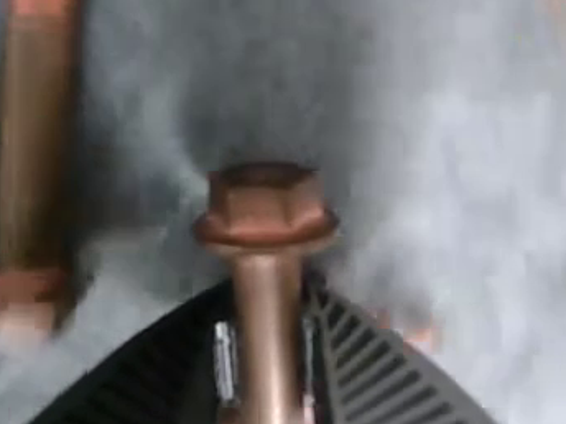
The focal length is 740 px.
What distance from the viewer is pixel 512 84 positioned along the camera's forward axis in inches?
4.60

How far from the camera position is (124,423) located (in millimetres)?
97

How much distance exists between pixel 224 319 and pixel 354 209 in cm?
2.8

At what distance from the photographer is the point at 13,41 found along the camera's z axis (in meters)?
0.10

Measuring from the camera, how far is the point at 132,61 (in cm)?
11.0

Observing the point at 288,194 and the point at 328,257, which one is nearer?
the point at 288,194

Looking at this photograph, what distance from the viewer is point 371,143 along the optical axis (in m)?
0.12

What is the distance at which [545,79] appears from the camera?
11.7 centimetres

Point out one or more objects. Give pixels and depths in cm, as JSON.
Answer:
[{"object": "held bolt", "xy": [269, 296], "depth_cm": 11.0}]

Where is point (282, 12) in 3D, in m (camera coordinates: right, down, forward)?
(0.000, -0.030, 0.110)

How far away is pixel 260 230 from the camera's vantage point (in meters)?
0.10

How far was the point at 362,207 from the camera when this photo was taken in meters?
0.12

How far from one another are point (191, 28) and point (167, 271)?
4.0cm

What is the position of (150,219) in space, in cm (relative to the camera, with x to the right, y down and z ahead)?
(-2.2, 0.1, 12.0)

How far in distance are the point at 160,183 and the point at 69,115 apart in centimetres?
1.8
